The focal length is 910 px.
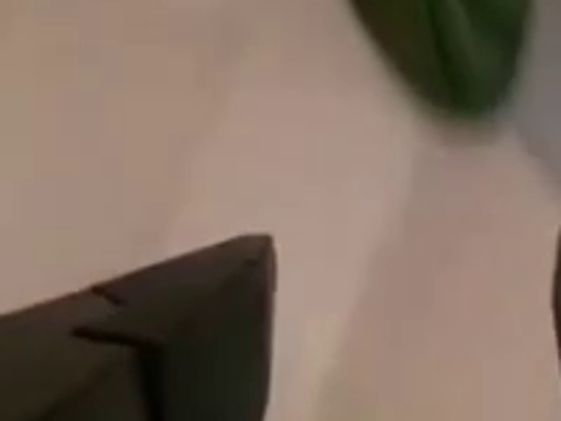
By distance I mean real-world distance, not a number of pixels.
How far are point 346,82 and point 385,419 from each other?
86 mm

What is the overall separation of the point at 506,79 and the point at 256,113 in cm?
5.1

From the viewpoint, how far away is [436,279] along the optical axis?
213 millimetres

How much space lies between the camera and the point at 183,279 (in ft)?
0.283

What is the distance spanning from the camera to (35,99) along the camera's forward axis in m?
0.177

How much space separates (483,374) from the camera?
226 millimetres

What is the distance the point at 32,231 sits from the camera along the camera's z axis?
18.4 cm

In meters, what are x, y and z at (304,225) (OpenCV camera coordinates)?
(0.005, 0.003, 0.200)

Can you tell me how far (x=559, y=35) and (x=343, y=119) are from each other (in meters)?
0.052

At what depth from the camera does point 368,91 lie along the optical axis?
192 millimetres

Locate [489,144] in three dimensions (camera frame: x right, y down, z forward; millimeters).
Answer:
(47, -15, 203)

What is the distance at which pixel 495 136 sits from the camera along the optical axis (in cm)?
20.2

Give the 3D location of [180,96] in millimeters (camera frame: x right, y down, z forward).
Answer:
(-20, -23, 183)

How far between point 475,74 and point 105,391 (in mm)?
136

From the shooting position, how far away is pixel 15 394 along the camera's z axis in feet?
0.172

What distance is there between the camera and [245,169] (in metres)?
0.191

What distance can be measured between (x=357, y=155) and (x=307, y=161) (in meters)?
0.011
